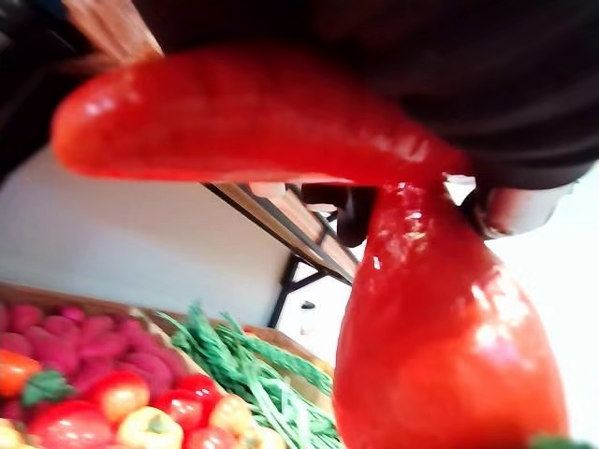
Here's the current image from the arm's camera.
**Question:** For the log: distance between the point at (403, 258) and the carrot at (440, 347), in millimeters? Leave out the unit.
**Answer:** 23

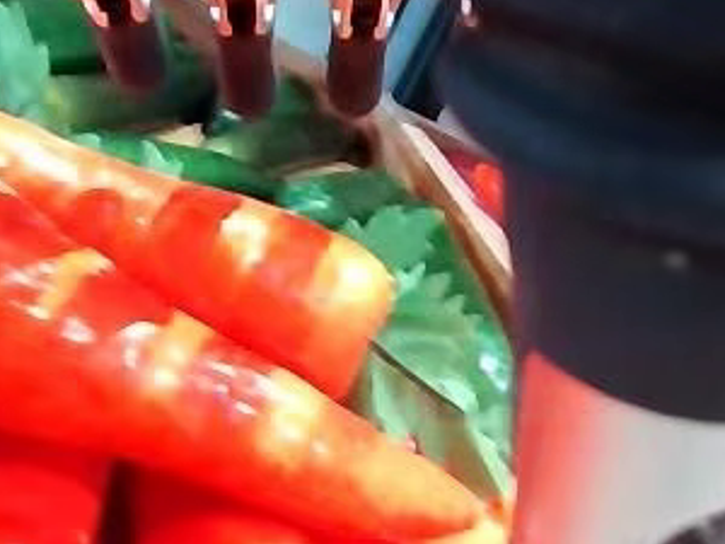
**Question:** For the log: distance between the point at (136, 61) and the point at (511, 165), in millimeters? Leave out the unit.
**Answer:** 138

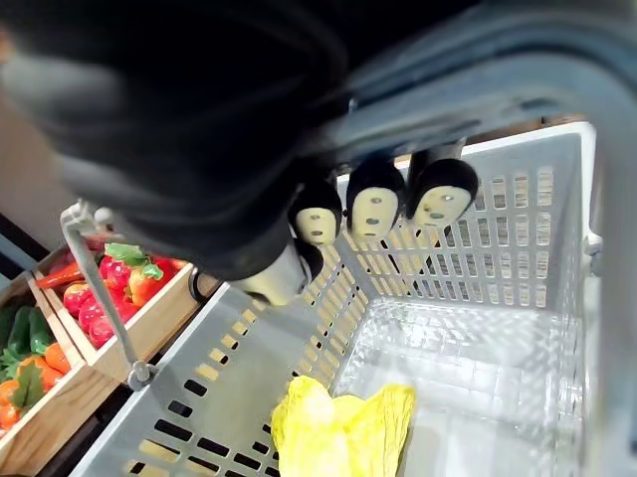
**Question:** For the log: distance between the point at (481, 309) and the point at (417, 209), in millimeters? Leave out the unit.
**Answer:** 292

